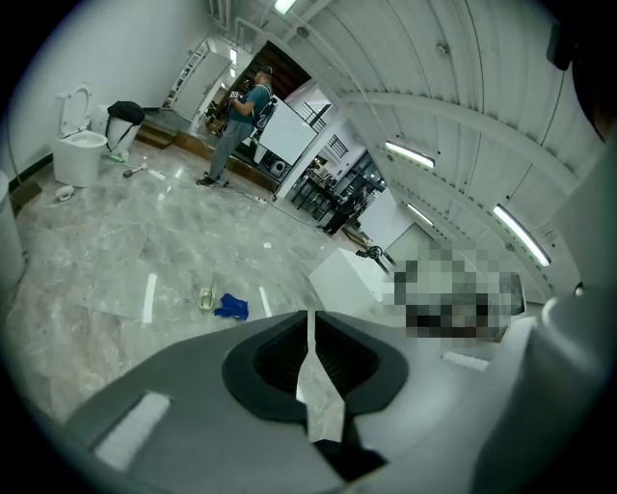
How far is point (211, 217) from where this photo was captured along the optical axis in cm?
138.3

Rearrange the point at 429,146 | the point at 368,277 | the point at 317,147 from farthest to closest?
the point at 317,147
the point at 429,146
the point at 368,277

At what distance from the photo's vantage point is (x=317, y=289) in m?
1.695

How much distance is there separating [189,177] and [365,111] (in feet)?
11.732

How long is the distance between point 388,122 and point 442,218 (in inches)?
129.41

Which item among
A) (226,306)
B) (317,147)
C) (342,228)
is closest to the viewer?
(226,306)

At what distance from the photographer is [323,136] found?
9.399 feet

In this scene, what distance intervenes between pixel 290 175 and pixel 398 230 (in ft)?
16.330

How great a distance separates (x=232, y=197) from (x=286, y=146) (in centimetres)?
149.3

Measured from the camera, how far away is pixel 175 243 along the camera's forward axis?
89.6 centimetres

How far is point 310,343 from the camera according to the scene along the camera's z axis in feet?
3.616

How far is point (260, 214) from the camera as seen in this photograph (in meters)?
2.197

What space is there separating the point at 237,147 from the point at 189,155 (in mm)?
1381

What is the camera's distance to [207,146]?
6.884 feet

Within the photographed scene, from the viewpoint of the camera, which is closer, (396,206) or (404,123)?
(404,123)

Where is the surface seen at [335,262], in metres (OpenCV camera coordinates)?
(0.274, 0.229, 1.607)

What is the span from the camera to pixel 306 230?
3.029 m

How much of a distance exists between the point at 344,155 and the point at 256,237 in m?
8.921

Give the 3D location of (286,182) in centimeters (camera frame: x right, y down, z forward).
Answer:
(-57.3, -143.8, 332.0)

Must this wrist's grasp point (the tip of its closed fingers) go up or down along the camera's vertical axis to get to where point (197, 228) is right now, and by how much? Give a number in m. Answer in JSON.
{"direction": "up", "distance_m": 0.187}

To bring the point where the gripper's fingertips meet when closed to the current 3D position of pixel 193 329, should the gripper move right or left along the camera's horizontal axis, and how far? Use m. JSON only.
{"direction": "left", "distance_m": 0.685}

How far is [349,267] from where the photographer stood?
1.485 meters

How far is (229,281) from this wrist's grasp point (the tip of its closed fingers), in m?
1.168

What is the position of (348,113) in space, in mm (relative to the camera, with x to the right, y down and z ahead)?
(867, -2966, 2620)

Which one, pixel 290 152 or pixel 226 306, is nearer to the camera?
pixel 226 306

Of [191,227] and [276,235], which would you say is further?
[276,235]

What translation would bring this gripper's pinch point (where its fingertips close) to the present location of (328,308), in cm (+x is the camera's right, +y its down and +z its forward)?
(19.1, 69.2, 144.3)
